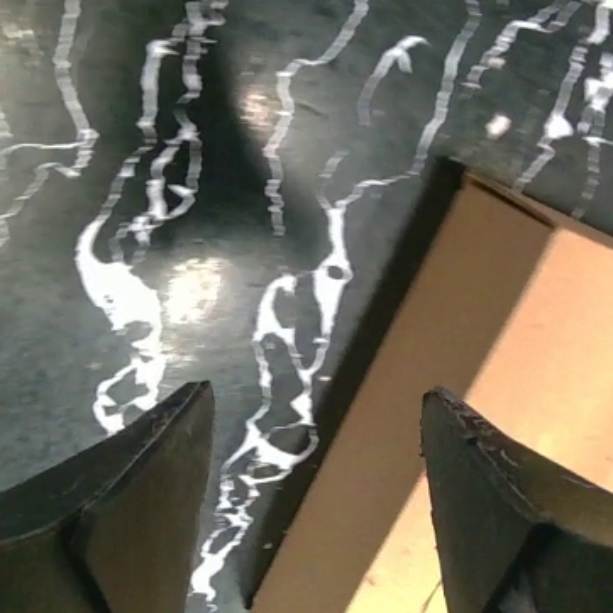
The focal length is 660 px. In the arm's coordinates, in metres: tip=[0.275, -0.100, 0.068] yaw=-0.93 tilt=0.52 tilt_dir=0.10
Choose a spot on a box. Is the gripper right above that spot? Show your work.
Box: pixel (583, 344)
Going straight down, the gripper lands at: (262, 298)
Gap right in the image ≈ 0.077 m
Gap up in the image ≈ 0.000 m
Image right, in the arm's axes = (cos(yaw), sin(yaw)) = (cos(-0.93), sin(-0.93)) = (0.598, -0.802)
Image up, in the arm's axes = (-sin(yaw), cos(yaw)) = (0.802, 0.598)
Move = gap right × image right + gap up × image up = 0.077 × (0.598, -0.802) + 0.000 × (0.802, 0.598) = (0.046, -0.062) m
Goal = tip + move = (0.275, -0.100) + (0.046, -0.062) = (0.321, -0.162) m
Length of the move = √(0.046² + (-0.062)²) = 0.077 m
Lined up (within 0.02 m)? 0.077 ≥ 0.02, so no
